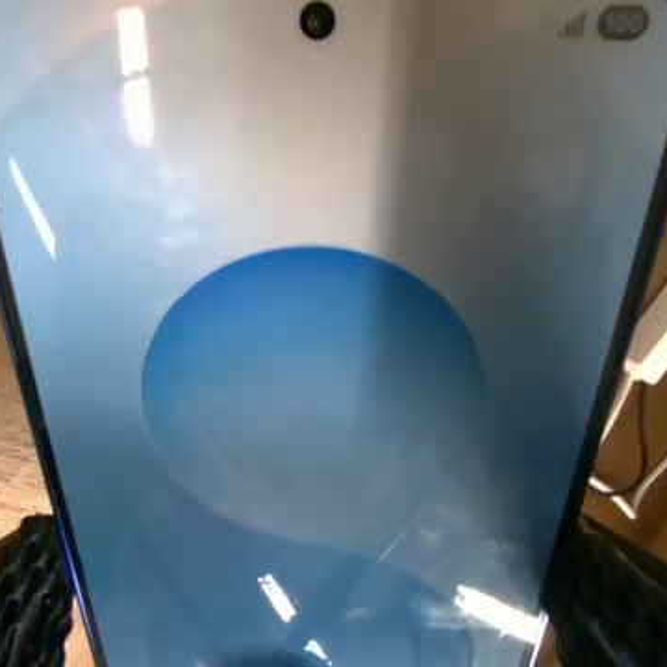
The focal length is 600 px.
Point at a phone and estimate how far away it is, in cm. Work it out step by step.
Location: (323, 197)
Opposite edges: (8, 333), (629, 333)
Apparent span = 629 - 8 = 621 px
True span ≈ 8.3 cm
Depth = focal length × true span / apparent span = 600 × 8.3 / 621 = 8.0 cm
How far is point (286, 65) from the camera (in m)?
0.07
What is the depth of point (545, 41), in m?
0.07
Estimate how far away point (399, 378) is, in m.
0.08
